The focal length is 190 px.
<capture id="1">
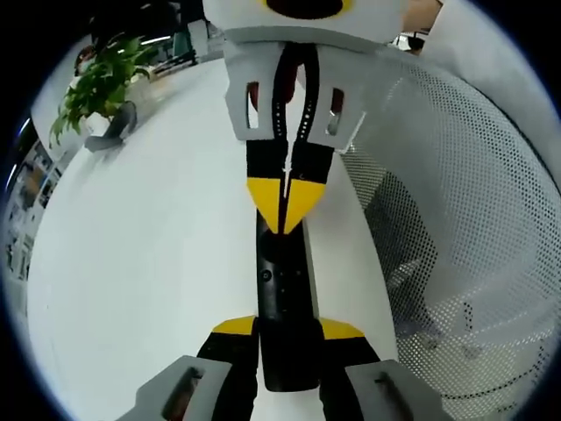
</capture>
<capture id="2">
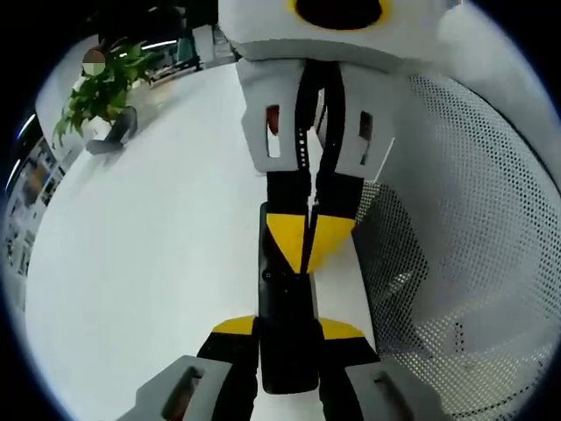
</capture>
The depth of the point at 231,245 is 15.9 cm.
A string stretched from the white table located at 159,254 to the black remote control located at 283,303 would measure 13.5 cm.
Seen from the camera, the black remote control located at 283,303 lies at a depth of 11.3 cm.
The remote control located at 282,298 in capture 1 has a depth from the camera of 11.2 cm.
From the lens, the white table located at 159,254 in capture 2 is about 15.2 cm away.
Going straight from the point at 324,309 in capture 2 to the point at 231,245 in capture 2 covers 9.5 cm.
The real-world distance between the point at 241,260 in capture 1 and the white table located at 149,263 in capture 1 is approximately 10.2 cm.
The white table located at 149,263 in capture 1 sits 14.5 cm from the camera.
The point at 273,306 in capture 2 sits 11.2 cm from the camera.
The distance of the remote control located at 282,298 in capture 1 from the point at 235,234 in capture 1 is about 7.6 cm.
